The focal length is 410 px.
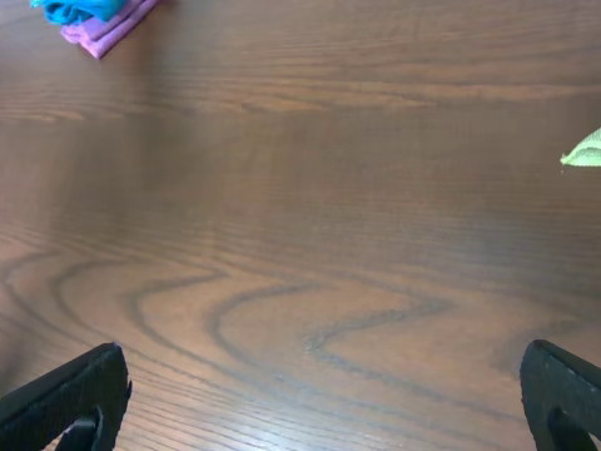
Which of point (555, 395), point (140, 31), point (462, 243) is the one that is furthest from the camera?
point (140, 31)

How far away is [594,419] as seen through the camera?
0.069 m

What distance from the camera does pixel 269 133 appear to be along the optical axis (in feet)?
1.372

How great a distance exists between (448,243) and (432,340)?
7.4 centimetres

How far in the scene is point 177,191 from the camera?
1.420ft

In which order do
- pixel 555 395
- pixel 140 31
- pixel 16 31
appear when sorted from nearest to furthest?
pixel 555 395 → pixel 140 31 → pixel 16 31

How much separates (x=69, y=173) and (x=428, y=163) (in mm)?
429

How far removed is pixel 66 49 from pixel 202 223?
1.471ft

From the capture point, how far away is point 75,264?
1.456ft

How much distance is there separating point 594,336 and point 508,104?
192 mm

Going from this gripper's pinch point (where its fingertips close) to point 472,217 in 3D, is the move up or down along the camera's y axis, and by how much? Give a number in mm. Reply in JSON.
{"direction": "up", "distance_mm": 41}

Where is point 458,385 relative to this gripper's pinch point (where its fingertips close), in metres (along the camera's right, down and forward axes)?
(0.102, 0.073, 0.172)

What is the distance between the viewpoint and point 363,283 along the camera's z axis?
31.9 centimetres

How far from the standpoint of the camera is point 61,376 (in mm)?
77

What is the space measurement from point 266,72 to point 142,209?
0.203 meters

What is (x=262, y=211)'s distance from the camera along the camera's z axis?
38.3cm

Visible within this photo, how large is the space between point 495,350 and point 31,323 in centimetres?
44.4

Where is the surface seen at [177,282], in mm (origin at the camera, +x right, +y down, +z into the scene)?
(-115, 53, 386)

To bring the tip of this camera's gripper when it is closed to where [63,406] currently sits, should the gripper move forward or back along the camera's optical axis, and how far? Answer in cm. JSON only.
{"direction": "back", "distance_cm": 2.0}

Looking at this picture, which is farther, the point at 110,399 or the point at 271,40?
the point at 271,40

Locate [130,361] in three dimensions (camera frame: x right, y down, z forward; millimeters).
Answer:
(-152, 122, 371)

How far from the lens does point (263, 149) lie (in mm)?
412

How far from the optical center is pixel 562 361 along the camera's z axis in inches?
3.09

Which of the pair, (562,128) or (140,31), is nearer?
(562,128)

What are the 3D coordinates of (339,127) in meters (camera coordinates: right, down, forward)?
(0.038, -0.094, 0.389)

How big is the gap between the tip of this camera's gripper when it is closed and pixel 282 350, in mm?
237

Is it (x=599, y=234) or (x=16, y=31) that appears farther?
(x=16, y=31)
